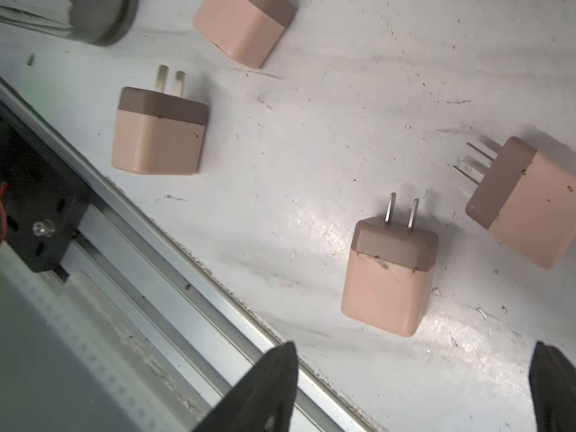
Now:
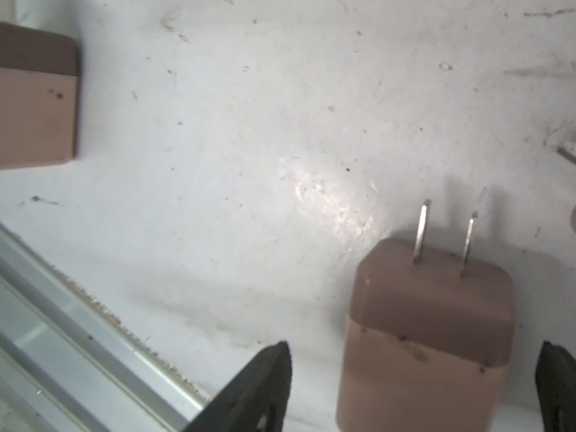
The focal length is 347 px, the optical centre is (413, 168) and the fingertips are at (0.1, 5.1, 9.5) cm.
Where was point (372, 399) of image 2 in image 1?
[360, 293]
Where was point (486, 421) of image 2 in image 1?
[417, 302]
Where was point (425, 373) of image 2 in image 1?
[387, 275]
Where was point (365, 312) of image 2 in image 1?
[358, 244]
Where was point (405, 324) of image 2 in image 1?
[378, 250]
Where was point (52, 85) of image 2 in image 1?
[195, 130]
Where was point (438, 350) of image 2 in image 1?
[393, 263]
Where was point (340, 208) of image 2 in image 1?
[349, 201]
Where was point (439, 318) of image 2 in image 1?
[394, 246]
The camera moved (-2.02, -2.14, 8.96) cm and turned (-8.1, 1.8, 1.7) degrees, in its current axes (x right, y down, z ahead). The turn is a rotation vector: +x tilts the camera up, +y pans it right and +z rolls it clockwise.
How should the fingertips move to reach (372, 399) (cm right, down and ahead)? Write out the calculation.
Same point in image 1: (360, 293)
Lens distortion: small
Corrected for the turn = (360, 293) rotated by (8.1, -1.8, -1.7) degrees = (354, 242)
Disparity in y = 242 - 399 = -157 px
Pixels from centre = 242 - 168 = 74 px
Depth = (focal length · move down - pixels from centre · move ahead) / disparity = (347 · (-2.14) - 74 · 8.96) / (-157) = (-742.58 - 663.04) / (-157) = -1405.62 / (-157) = 9.0 cm
Right of the camera ≈ -1.1 cm
Down from the camera ≈ 5.6 cm
From the fingertips = (right, down, depth) - fingertips = (-1.1, 5.6, 9.0) - (0.1, 5.1, 9.5) = (-1.2, 0.5, -0.5) cm
Is that point where the fingertips would close? yes
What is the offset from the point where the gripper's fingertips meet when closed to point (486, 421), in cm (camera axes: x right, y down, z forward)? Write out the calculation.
Same point in image 1: (417, 302)
Lens distortion: small
Corrected for the turn = (417, 302) rotated by (8.1, -1.8, -1.7) degrees = (409, 248)
Disparity in y = 248 - 421 = -173 px
Pixels from centre = 248 - 168 = 80 px
Depth = (focal length · move down - pixels from centre · move ahead) / disparity = (347 · (-2.14) - 80 · 8.96) / (-173) = (-742.58 - 716.8) / (-173) = -1459.38 / (-173) = 8.4 cm
Right of the camera ≈ 1.8 cm
Down from the camera ≈ 5.8 cm
From the fingertips = (right, down, depth) - fingertips = (1.8, 5.8, 8.4) - (0.1, 5.1, 9.5) = (1.7, 0.7, -1.1) cm
Is that point where the fingertips would close? yes
